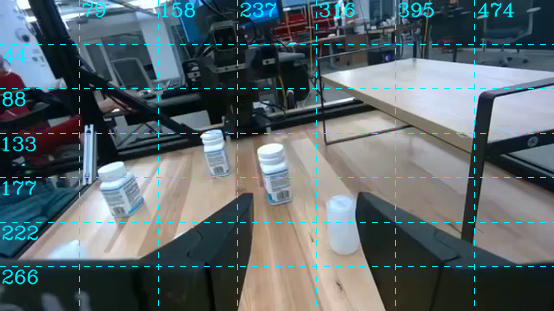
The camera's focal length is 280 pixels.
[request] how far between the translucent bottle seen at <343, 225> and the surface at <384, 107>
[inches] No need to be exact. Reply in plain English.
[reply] Just about 6 inches.
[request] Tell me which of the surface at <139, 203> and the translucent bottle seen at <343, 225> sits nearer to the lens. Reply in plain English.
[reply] Looks like the translucent bottle seen at <343, 225>.
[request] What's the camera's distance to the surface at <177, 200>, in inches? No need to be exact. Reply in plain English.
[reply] Around 19 inches.
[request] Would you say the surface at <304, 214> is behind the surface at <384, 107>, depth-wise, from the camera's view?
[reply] Yes
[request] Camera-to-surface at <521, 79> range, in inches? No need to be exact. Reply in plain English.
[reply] That's 13 inches.
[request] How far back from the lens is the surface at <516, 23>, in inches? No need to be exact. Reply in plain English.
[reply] Approximately 134 inches.
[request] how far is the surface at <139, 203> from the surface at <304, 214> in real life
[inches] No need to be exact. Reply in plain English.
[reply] Close to 12 inches.
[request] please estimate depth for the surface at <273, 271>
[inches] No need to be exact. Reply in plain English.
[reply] 12 inches, roughly.
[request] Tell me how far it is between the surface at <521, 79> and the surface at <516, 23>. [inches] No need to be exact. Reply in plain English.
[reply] Roughly 170 inches.
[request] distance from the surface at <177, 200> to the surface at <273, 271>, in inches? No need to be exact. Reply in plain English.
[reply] 10 inches or so.
